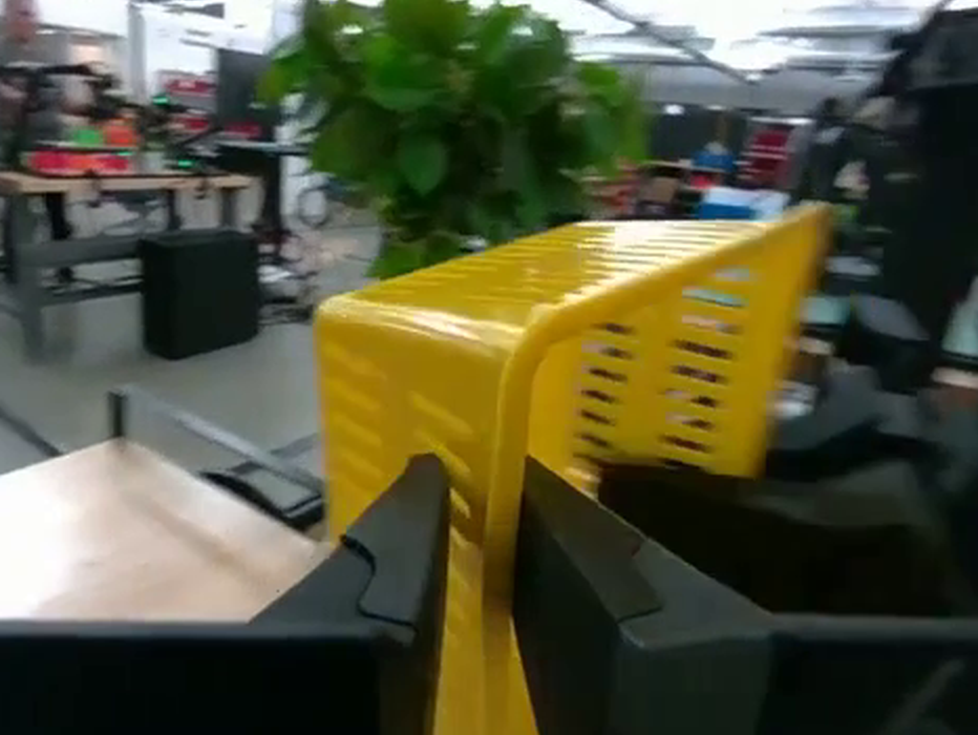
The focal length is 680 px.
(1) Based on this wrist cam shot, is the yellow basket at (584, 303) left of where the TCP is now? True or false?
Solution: False.
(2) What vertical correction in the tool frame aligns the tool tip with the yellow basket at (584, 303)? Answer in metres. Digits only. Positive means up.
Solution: +0.03
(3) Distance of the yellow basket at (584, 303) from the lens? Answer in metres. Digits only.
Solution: 0.09
